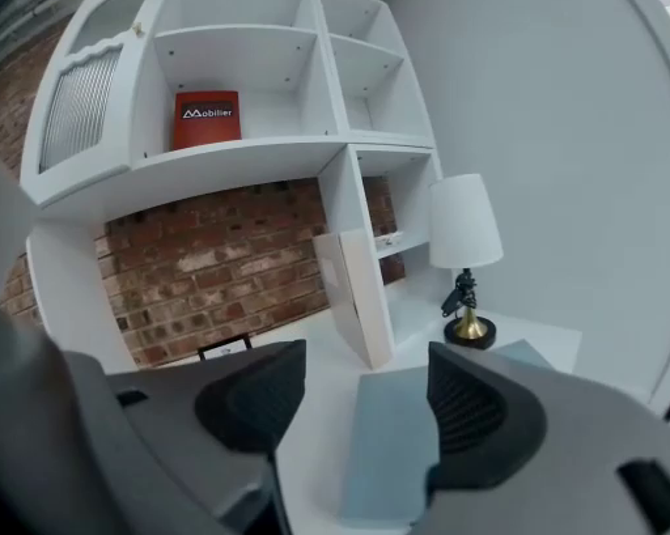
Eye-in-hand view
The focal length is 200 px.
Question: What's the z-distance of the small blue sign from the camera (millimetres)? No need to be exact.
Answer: no small blue sign visible

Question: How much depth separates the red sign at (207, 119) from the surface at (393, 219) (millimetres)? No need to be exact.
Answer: 394

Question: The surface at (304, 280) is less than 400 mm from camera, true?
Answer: no

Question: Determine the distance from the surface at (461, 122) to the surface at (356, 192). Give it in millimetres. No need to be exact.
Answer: 377

